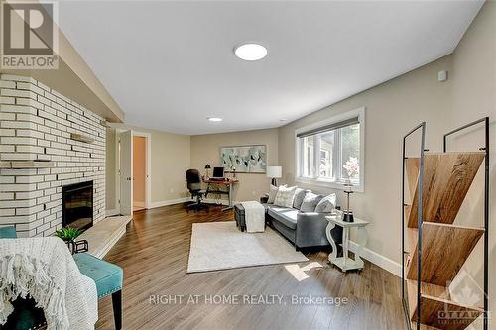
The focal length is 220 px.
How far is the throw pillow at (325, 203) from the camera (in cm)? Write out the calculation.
Endpoints: (316, 205), (336, 205)
Real size ≈ 29.0 cm
Size in the image = 336 - 316 = 20 px
Depth = focal length * real size / size in the image = 220 * 29.0 / 20 = 319.0 cm
